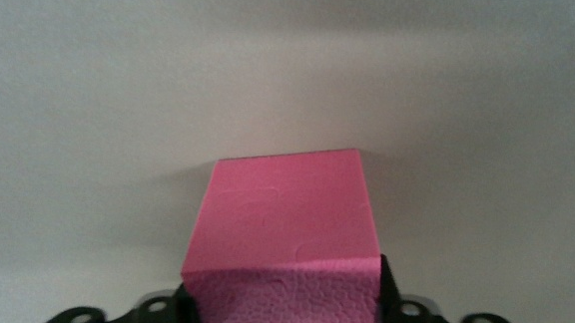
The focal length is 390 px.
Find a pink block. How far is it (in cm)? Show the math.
Position in the image: (281, 269)
Endpoints: (185, 260), (379, 260)
Size in the image = 379 - 185 = 194 px
Actual size ~ 6.0 cm
Depth = focal length * actual size / size in the image = 390 * 6.0 / 194 = 12.1 cm
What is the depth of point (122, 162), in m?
0.160
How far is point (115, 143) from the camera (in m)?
0.156
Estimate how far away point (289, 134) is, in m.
0.157
